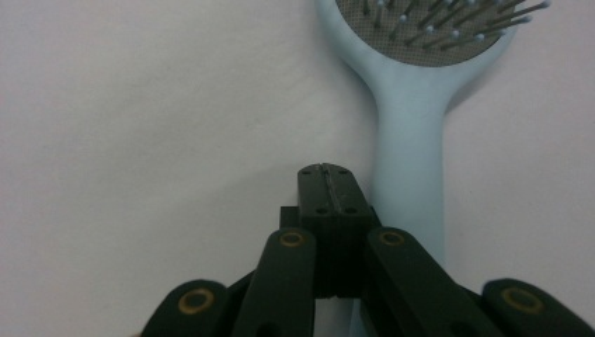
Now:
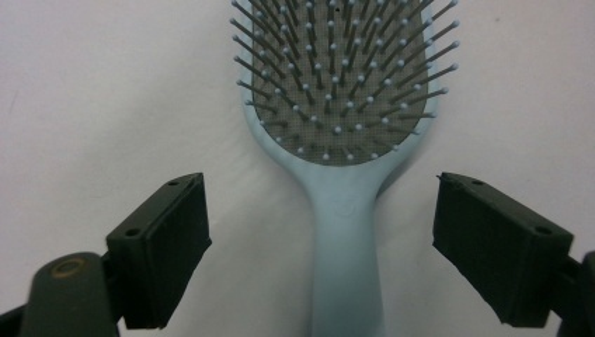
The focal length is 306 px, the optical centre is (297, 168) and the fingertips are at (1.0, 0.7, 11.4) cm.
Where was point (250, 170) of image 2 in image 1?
[307, 79]
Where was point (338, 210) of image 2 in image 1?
[413, 110]
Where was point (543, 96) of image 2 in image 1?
out of view
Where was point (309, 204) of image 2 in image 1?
[375, 111]
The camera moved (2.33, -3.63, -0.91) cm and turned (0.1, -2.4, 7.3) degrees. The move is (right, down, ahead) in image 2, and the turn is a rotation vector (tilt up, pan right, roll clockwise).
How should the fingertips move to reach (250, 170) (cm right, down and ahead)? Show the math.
In image 1: (307, 79)
Lens distortion: small
Corrected for the turn = (307, 79) rotated by (-0.1, 2.4, -7.3) degrees = (308, 78)
Shift in y = 78 − 170 = -92 px
Pixels from centre = 78 − 168 = -90 px
Depth = (focal length × move down − pixels from centre × move ahead) / shift = (306 × (-3.63) − (-90) × (-0.91)) / (-92) = (-1110.78 − 81.9) / (-92) = -1192.68 / (-92) = 13.0 cm
Right of the camera = (x − centre x) × depth / focal length = (250 − 297) × 13.0 / 306 = -2.0 cm
Down from the camera = (y − centre y) × depth / focal length = (170 − 168) × 13.0 / 306 = 0.1 cm
Offset = (right, down, depth) − fingertips = (-2.0, 0.1, 13.0) − (1.0, 0.7, 11.4) = (-3.0, -0.6, 1.6) cm
Is that point where the fingertips would close? no
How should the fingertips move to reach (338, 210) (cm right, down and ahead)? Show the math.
In image 1: (413, 110)
Lens distortion: small
Corrected for the turn = (413, 110) rotated by (-0.1, 2.4, -7.3) degrees = (419, 94)
Shift in y = 94 − 210 = -116 px
Pixels from centre = 94 − 168 = -74 px
Depth = (focal length × move down − pixels from centre × move ahead) / shift = (306 × (-3.63) − (-74) × (-0.91)) / (-116) = (-1110.78 − 67.34) / (-116) = -1178.12 / (-116) = 10.2 cm
Right of the camera = (x − centre x) × depth / focal length = (338 − 297) × 10.2 / 306 = 1.4 cm
Down from the camera = (y − centre y) × depth / focal length = (210 − 168) × 10.2 / 306 = 1.4 cm
Offset = (right, down, depth) − fingertips = (1.4, 1.4, 10.2) − (1.0, 0.7, 11.4) = (0.4, 0.7, -1.2) cm
Is that point where the fingertips would close? yes
